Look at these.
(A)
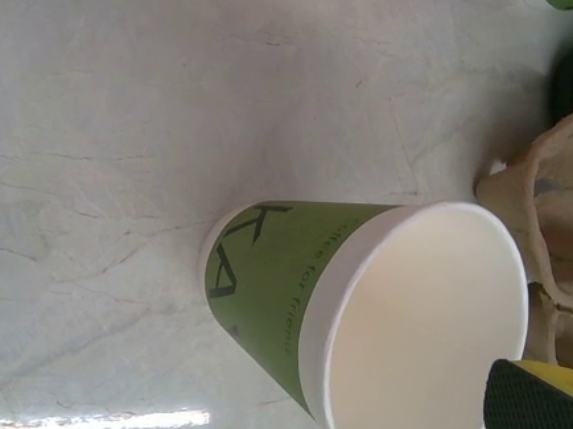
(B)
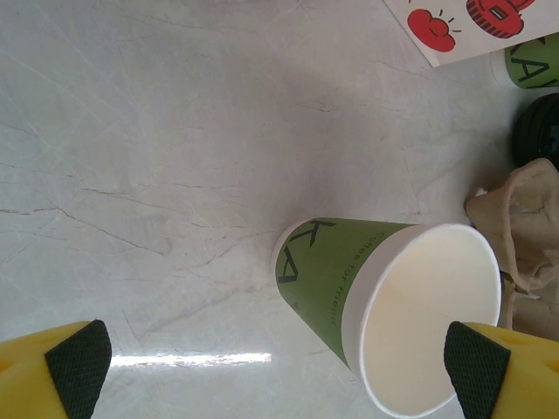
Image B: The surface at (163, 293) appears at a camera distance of 20.3 cm.
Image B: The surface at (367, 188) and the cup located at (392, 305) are 9.7 cm apart.
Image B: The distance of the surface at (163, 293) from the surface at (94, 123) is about 10.2 cm.
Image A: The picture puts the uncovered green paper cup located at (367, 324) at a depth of 21.7 cm.
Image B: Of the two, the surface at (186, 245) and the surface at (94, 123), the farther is the surface at (186, 245).
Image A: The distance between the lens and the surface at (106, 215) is 20.8 cm.
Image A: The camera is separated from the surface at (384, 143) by 29.2 cm.
